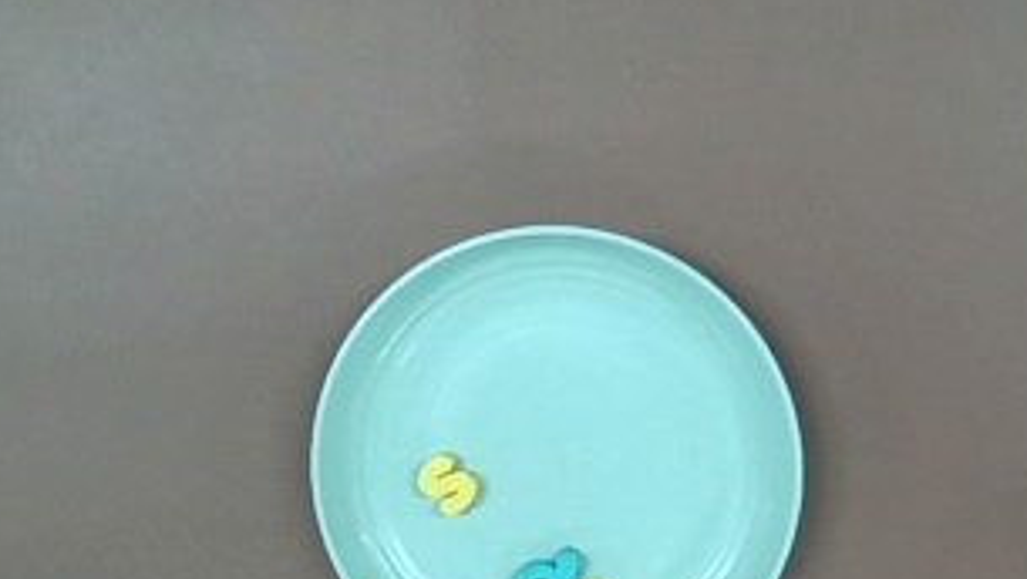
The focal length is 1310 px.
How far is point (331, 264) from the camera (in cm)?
53.6
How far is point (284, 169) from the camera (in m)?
0.530
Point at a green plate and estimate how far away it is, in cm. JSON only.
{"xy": [614, 405], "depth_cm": 54.1}
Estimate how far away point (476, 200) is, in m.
0.531
